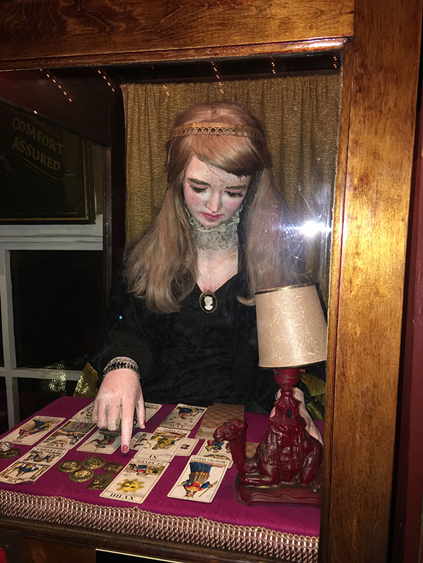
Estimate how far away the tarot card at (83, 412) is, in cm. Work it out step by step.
Endpoints: (72, 419), (91, 419)
True span ≈ 5.2 cm
Span in the image = 91 − 72 = 19 px
Focal length ≈ 410 px
Depth = focal length × true span ÷ span in the image = 410 × 5.2 ÷ 19 = 112.2 cm
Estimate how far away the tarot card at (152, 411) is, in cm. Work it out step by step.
Endpoints: (146, 403), (146, 422)
True span ≈ 4.9 cm
Span in the image = 422 − 403 = 19 px
Depth = focal length × true span ÷ span in the image = 410 × 4.9 ÷ 19 = 105.7 cm
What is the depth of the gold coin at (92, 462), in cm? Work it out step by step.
Endpoints: (81, 462), (106, 462)
True span ≈ 5.6 cm
Span in the image = 106 − 81 = 25 px
Depth = focal length × true span ÷ span in the image = 410 × 5.6 ÷ 25 = 91.8 cm
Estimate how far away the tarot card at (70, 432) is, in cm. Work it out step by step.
Endpoints: (38, 445), (94, 425)
True span ≈ 15.3 cm
Span in the image = √((94 − 38)² + (445 − 425)²) = 59 px
Depth = focal length × true span ÷ span in the image = 410 × 15.3 ÷ 59 = 106.3 cm
